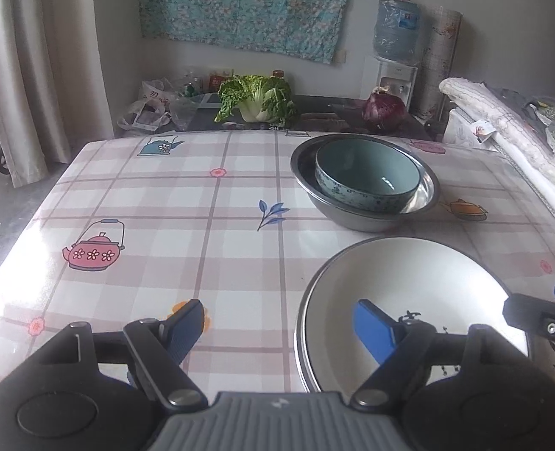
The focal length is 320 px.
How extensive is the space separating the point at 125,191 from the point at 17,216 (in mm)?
1134

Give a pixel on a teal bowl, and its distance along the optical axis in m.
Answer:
(365, 175), 0.357 m

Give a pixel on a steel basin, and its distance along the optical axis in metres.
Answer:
[424,192], 0.322 metres

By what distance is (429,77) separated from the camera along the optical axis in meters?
1.715

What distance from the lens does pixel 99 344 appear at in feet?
0.259

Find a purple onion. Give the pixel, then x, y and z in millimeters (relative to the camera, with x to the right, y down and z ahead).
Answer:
(384, 109), at (219, -239, 596)

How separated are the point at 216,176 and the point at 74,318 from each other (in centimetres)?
24.3

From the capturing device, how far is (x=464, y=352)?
0.071 meters

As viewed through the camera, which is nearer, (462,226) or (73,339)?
(73,339)

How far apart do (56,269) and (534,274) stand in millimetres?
536

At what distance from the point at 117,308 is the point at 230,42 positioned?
1.917 meters

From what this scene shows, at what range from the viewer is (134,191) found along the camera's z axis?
369 millimetres

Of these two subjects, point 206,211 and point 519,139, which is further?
point 519,139

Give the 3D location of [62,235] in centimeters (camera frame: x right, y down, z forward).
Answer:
(-24.9, 1.0, 30.4)

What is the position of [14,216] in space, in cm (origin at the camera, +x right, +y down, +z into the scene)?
(-114.6, -4.6, 102.4)

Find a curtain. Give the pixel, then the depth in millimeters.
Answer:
[43,69], 1002 millimeters

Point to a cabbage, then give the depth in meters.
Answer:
[255, 101], 0.597 meters

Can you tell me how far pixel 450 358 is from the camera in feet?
0.256

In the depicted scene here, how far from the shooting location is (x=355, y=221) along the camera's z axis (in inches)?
11.90

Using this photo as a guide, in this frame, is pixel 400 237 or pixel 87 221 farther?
pixel 87 221

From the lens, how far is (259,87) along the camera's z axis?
23.18 inches

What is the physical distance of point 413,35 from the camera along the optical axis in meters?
1.512
